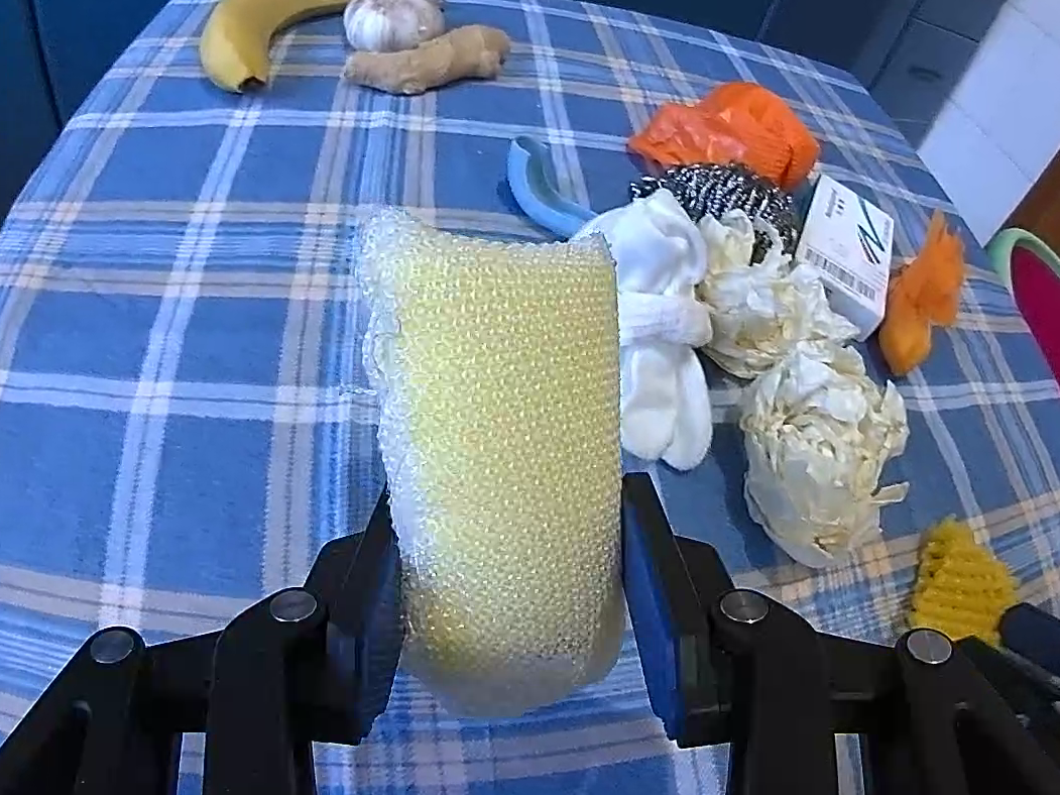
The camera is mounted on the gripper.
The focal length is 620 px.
### What's the pale yellow foam wrap @ (491, 344)'s width? No need to be exact. Reply in plain English.
I'd estimate 0.04m.

### The white carton or the yellow sponge @ (962, 586), farther from camera? Reply in plain English.
Looks like the white carton.

